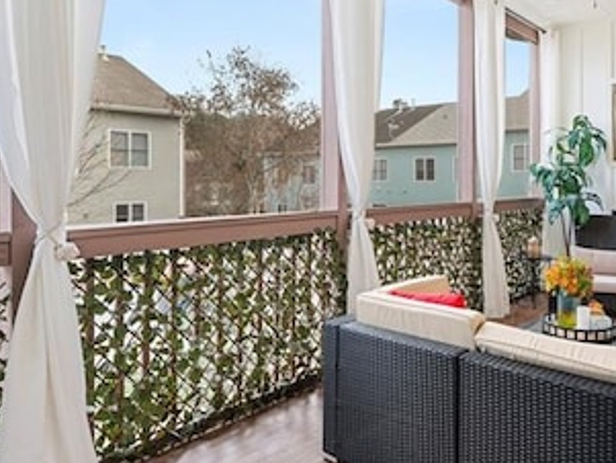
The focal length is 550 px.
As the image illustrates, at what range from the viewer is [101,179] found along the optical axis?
2906 mm

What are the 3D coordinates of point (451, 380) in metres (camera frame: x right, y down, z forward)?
(0.59, 0.60, 2.19)

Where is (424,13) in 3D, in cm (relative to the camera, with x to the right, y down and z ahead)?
(107, -199, 475)

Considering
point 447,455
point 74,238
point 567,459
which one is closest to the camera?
point 567,459

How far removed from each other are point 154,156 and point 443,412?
1977 mm

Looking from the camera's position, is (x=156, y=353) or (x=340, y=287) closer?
(x=156, y=353)

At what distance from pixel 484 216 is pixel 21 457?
3990 millimetres

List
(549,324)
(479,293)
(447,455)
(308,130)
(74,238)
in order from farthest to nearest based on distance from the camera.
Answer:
1. (479,293)
2. (308,130)
3. (549,324)
4. (74,238)
5. (447,455)

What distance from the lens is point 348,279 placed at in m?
3.89

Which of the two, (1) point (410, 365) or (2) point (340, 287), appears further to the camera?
(2) point (340, 287)

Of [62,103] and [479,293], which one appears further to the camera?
[479,293]

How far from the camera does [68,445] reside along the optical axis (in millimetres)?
2533

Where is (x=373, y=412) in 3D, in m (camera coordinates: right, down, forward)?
(0.32, 0.82, 2.57)

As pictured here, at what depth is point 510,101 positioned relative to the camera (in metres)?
5.75

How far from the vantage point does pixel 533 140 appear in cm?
608

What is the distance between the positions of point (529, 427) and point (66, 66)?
7.43ft

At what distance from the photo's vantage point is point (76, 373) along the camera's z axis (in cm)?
254

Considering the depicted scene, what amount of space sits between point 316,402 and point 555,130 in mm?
4383

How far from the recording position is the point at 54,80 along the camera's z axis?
2377mm

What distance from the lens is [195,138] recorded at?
3.29m

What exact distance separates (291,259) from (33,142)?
66.3 inches

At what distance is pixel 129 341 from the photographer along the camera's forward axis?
2972 millimetres

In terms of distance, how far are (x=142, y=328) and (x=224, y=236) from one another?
0.62 meters
